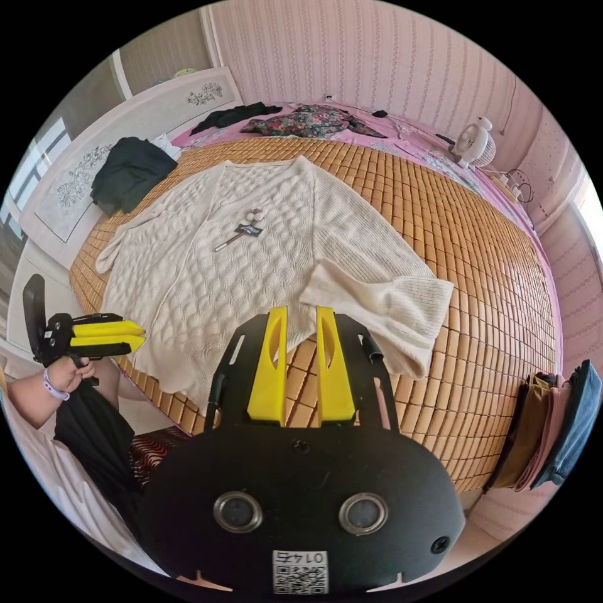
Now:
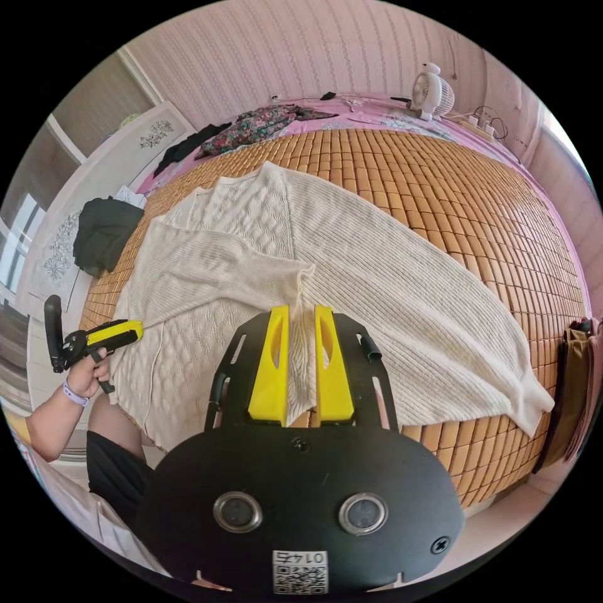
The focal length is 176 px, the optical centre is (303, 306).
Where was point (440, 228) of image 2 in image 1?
[447, 265]
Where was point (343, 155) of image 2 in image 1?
[386, 180]
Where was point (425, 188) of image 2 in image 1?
[444, 230]
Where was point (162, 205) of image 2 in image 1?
[200, 164]
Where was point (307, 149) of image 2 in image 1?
[356, 162]
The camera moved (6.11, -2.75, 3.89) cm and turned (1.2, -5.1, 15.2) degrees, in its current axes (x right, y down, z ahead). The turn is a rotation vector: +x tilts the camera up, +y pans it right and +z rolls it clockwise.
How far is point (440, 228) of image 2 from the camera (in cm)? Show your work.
Match in image 1: (447, 265)
Lens distortion: too large to triangulate
Depth ≈ 20.4 cm
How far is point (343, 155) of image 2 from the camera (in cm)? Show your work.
Match in image 1: (386, 180)
Lens distortion: too large to triangulate
Depth ≈ 30.9 cm
